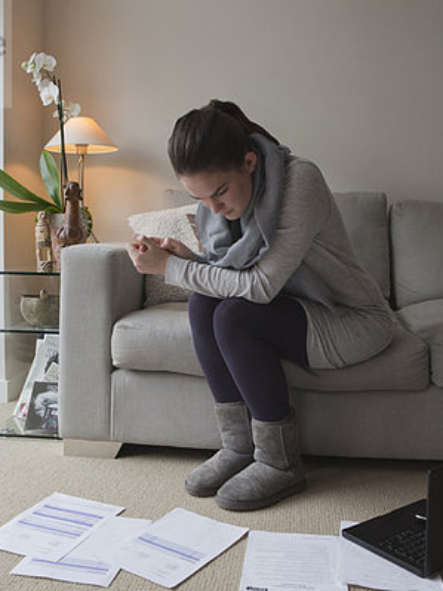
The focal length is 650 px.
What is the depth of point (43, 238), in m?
2.262
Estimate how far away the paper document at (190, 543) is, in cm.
130.2
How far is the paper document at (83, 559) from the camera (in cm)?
123.7
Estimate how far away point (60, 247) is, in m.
2.238
